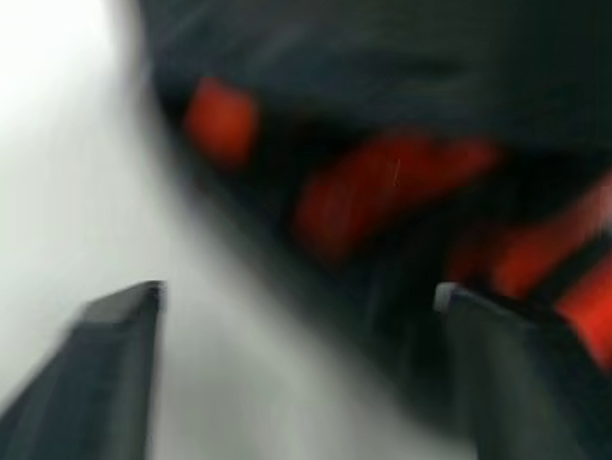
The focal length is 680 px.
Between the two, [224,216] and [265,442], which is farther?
[224,216]

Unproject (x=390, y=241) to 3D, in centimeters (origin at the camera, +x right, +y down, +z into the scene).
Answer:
(1.7, 0.3, 14.4)

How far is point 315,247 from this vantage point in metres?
0.147

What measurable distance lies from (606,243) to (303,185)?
64 millimetres

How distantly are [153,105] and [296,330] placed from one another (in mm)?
67

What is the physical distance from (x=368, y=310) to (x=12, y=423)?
0.088 metres

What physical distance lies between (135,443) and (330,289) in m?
0.073

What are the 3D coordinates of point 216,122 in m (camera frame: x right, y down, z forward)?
(-0.021, -0.025, 0.157)

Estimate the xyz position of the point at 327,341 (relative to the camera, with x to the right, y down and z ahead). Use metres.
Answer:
(0.004, 0.024, 0.144)

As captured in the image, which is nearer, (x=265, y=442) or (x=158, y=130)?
(x=265, y=442)

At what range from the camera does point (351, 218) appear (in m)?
0.147

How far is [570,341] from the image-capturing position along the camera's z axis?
0.258ft

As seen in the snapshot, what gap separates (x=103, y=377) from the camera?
7.0 cm

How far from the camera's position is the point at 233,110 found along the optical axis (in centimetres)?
15.6

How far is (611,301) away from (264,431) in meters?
0.074

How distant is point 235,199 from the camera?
6.13 inches

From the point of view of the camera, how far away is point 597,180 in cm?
14.5

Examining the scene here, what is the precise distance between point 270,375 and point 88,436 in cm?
7.5

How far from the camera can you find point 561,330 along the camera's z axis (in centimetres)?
8.1

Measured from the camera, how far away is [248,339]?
0.465 feet
